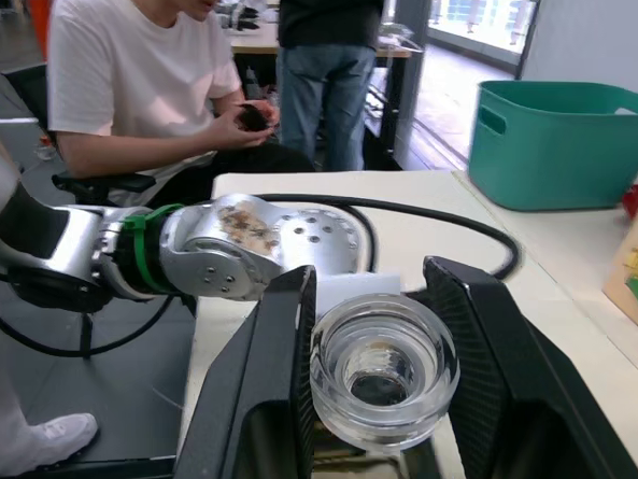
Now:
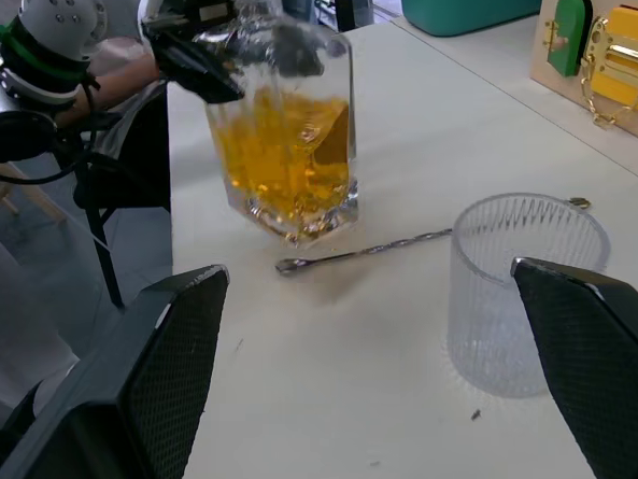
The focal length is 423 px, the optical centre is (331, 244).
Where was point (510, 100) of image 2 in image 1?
[579, 313]
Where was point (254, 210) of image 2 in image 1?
hidden
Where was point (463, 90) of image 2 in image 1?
[527, 285]
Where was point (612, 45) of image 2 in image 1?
out of view
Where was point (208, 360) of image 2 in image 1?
on the gripper
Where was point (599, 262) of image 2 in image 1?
out of view
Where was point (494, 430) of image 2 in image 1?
out of view
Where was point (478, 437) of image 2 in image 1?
out of view
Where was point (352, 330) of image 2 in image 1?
out of view
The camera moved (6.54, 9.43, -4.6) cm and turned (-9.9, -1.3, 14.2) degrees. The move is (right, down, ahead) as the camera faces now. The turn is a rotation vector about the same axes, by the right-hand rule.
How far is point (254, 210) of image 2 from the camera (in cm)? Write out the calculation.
In image 1: hidden, so can't triangulate
Depth: about 30.2 cm
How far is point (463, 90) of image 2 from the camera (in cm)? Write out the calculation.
In image 1: (527, 285)
Lens distortion: small
With the camera's turn undone = (527, 285) rotated by (9.9, 1.3, -14.2) degrees = (535, 161)
Disparity in x = 535 - 463 = 72 px
Pixels from centre = 535 - 331 = 204 px
Depth = (focal length * move right - pixels from centre * move ahead) / disparity = (423 * 6.54 - 204 * (-4.6)) / 72 = (2766.42 - (-938.4)) / 72 = 3704.82 / 72 = 51.5 cm
